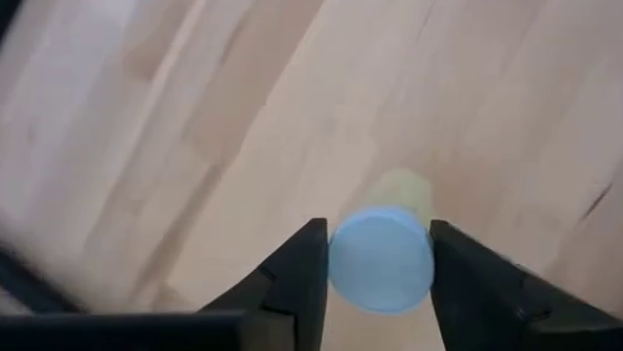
**Question:** Need the camera-distance difference: the spot at pixel 588,278 minus the small bottle @ 381,257. Answer in m. Answer in JSON.
**Answer:** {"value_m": 0.160}

**Question:** How far is the spot at pixel 476,36 from where the picture was taken (m)? Answer in JSON.
**Answer:** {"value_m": 0.272}

**Question:** What depth would a depth sensor at the camera report for the spot at pixel 488,230 (m)? Answer in JSON.
**Answer:** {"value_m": 0.271}

**Question:** Need to know the nearer one: the spot at pixel 235,257 or the spot at pixel 481,132. Answer in JSON.
**Answer:** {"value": "spot at pixel 481,132"}

**Question:** camera to the spot at pixel 317,84 distance pls
Answer in m. Answer in JSON.
**Answer:** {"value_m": 0.302}

**Question:** What is the true 3D distance from the small bottle @ 381,257 to the spot at pixel 476,36 (m)? Answer in JSON.
**Answer:** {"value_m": 0.234}

